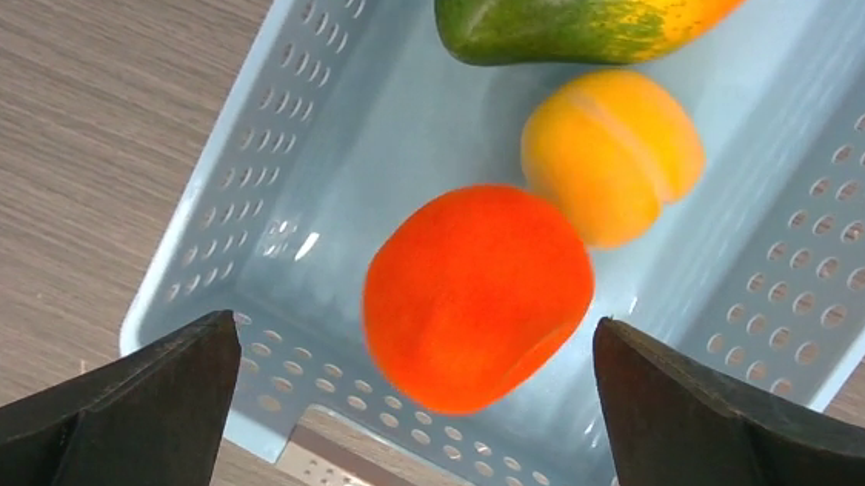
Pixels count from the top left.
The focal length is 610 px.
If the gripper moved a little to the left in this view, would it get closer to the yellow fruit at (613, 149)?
no

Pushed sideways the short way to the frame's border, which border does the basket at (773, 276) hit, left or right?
right

